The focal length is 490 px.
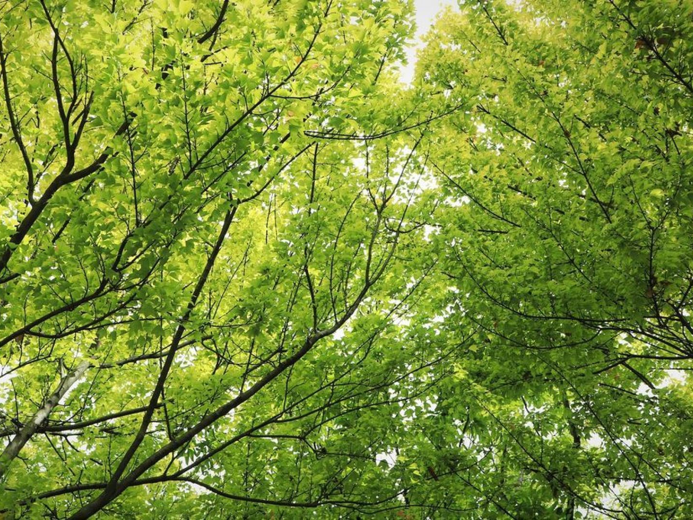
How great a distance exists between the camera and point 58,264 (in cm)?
308

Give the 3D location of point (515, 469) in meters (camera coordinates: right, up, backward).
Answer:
(1.95, -2.44, -5.84)

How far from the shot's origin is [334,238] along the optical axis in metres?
4.45

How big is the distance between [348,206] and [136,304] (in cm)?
208

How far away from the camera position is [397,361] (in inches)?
195

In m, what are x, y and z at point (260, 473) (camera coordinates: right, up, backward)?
(-1.05, -2.59, -5.87)

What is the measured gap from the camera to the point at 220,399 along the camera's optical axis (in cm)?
442

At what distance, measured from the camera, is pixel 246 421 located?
578 cm

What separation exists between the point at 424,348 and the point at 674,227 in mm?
2482

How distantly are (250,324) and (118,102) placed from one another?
1.89 meters

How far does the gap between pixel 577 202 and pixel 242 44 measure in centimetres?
381

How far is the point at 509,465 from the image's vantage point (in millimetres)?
5674

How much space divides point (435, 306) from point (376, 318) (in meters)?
1.54

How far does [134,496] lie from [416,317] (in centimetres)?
401

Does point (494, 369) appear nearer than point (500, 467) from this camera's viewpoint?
Yes

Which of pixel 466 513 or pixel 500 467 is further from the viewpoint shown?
pixel 500 467

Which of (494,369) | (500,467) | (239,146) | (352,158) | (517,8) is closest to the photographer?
(239,146)

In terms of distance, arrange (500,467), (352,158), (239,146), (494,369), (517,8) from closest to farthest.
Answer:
(239,146), (352,158), (494,369), (500,467), (517,8)

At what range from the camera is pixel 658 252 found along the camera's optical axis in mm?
3918

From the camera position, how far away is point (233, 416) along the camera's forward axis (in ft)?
22.7

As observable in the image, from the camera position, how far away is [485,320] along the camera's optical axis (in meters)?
5.25

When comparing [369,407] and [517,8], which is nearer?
[369,407]

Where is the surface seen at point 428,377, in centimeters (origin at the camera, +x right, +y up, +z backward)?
(90, -131, -554)
